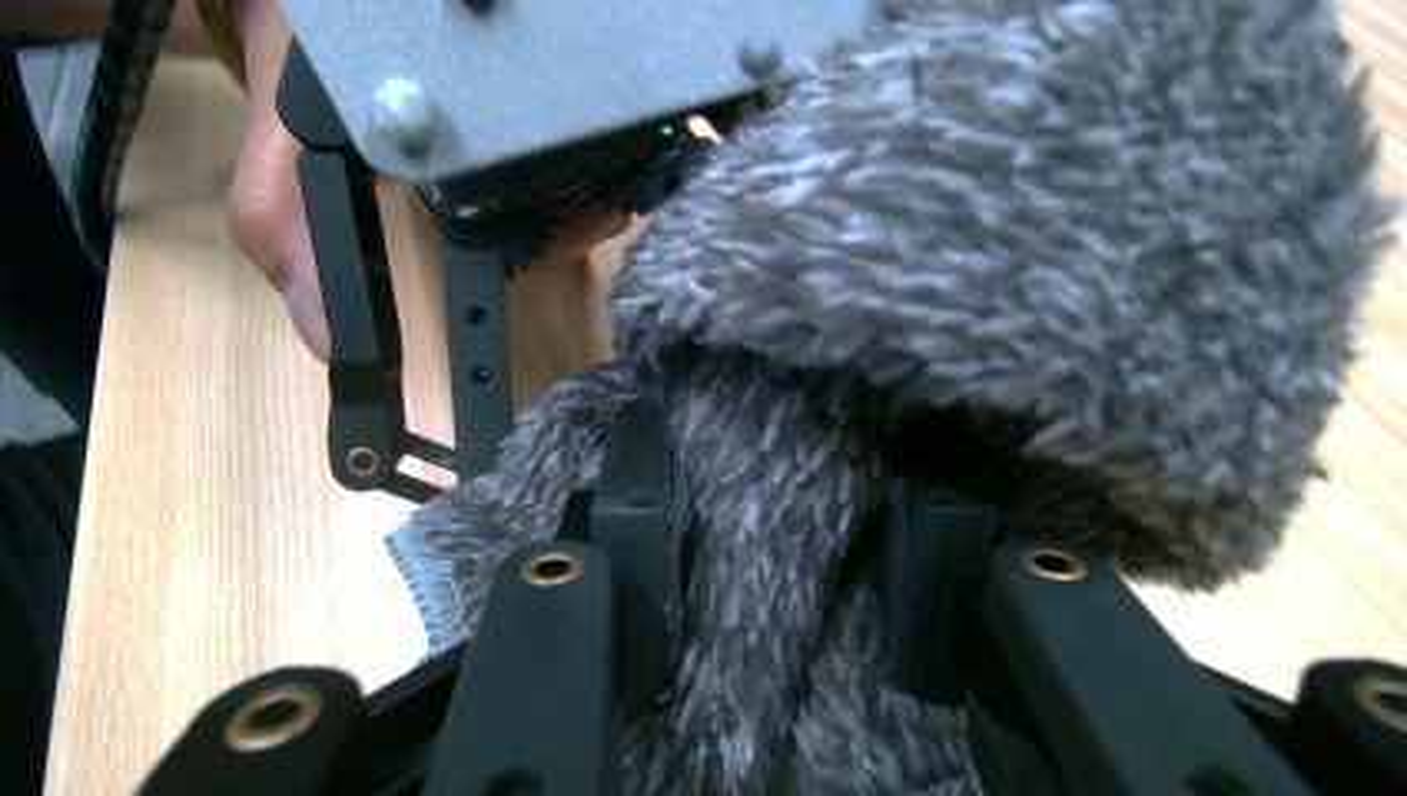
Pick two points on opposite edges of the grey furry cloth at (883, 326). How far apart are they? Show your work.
True size: about 6.9 cm
Edges: (696, 176), (1205, 586)
Size in pixels = sqrt((1205 - 696)^2 + (586 - 176)^2) = 654 px
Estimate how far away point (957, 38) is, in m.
0.069
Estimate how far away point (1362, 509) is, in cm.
18.4
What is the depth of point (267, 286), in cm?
21.8
